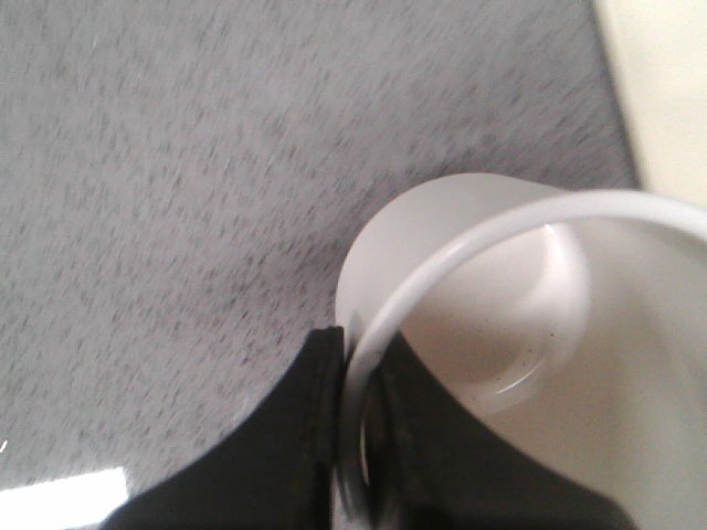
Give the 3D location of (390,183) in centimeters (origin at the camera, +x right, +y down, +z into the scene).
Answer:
(1.7, -2.8, 26.2)

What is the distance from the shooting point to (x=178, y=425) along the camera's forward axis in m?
0.28

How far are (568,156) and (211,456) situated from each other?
0.22 metres

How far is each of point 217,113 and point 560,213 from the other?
0.23 meters

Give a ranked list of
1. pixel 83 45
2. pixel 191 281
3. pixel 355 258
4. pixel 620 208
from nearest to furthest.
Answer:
pixel 620 208 → pixel 355 258 → pixel 191 281 → pixel 83 45

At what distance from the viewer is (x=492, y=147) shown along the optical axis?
25.4 cm

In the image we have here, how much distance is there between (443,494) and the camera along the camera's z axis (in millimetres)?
56

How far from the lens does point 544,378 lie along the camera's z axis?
0.571 feet

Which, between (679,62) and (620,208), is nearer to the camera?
(620,208)

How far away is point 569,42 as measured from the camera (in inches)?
9.84

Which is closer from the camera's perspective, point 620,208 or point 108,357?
point 620,208

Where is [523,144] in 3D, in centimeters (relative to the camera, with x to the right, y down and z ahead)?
(7.8, -4.5, 25.1)

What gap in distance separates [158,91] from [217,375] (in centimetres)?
15.2

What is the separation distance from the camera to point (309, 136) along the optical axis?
271 millimetres

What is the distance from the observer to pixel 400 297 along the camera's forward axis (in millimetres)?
94

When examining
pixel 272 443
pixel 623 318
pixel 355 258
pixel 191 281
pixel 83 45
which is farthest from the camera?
pixel 83 45

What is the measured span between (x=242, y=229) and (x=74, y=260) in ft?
0.32

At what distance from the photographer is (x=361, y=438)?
10.1cm

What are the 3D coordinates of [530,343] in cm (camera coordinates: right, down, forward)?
(5.7, 3.3, 17.6)

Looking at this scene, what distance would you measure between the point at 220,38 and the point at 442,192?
15.7 cm

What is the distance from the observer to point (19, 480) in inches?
11.43

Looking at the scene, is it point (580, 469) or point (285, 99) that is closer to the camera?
point (580, 469)
